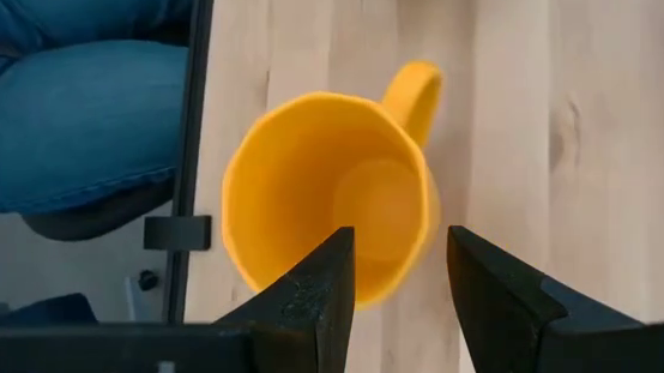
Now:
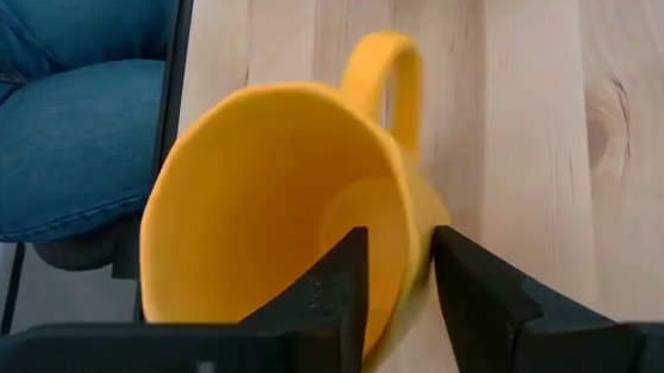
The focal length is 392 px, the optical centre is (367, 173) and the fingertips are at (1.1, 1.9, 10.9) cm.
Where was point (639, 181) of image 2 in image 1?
[584, 182]
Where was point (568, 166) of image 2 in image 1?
[534, 168]
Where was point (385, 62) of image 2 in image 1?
[419, 88]
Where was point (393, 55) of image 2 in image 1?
[425, 83]
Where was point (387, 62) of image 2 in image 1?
[421, 88]
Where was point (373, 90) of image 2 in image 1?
[409, 107]
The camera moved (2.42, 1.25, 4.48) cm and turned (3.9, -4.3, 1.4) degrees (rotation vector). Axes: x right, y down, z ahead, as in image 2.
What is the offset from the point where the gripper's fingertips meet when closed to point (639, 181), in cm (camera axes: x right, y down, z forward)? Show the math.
Match in image 1: (584, 182)
Lens distortion: small
Corrected for the turn = (584, 182) rotated by (-3.9, 4.3, -1.4) degrees = (626, 204)
Parallax in y = 204 - 181 = 23 px
Pixels from centre = 204 - 173 = 31 px
Depth = (focal length * move down - pixels from centre * move ahead) / parallax = (392 * 1.25 - 31 * 4.48) / 23 = (490 - 138.88) / 23 = 351.12 / 23 = 15.3 cm
Right of the camera ≈ 10.8 cm
Down from the camera ≈ 0.3 cm
Offset = (right, down, depth) - fingertips = (10.8, 0.3, 15.3) - (1.1, 1.9, 10.9) = (9.7, -1.6, 4.4) cm
Between the fingers? no
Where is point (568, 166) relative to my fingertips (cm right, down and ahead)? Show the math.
Match in image 1: (534, 168)
Lens distortion: small
Corrected for the turn = (534, 168) rotated by (-3.9, 4.3, -1.4) degrees = (570, 190)
Parallax in y = 190 - 166 = 24 px
Pixels from centre = 190 - 173 = 17 px
Depth = (focal length * move down - pixels from centre * move ahead) / parallax = (392 * 1.25 - 17 * 4.48) / 24 = (490 - 76.16) / 24 = 413.84 / 24 = 17.2 cm
Right of the camera = (x - centre x) * depth / focal length = (568 - 367) * 17.2 / 392 = 8.8 cm
Down from the camera = (y - centre y) * depth / focal length = (166 - 173) * 17.2 / 392 = -0.3 cm
Offset = (right, down, depth) - fingertips = (8.8, -0.3, 17.2) - (1.1, 1.9, 10.9) = (7.7, -2.2, 6.3) cm
Between the fingers? no
